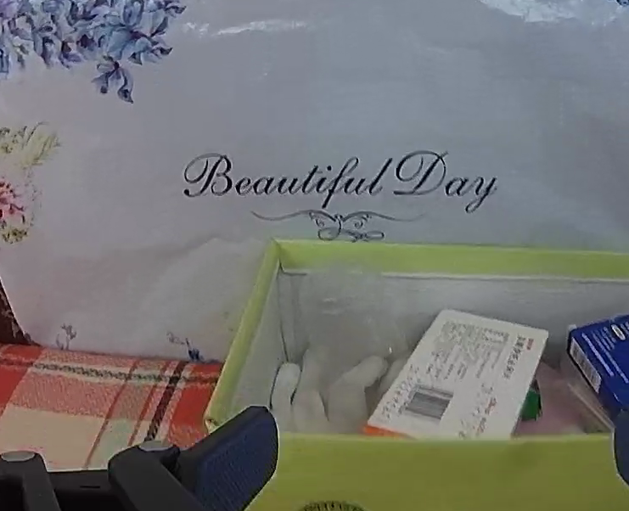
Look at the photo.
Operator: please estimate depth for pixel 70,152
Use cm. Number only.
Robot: 34.6
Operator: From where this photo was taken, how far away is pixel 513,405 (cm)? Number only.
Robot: 28.8
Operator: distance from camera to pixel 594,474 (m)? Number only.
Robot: 0.219
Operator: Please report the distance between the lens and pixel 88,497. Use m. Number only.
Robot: 0.094
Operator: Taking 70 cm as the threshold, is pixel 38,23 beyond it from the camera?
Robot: Nope
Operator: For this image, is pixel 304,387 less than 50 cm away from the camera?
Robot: Yep
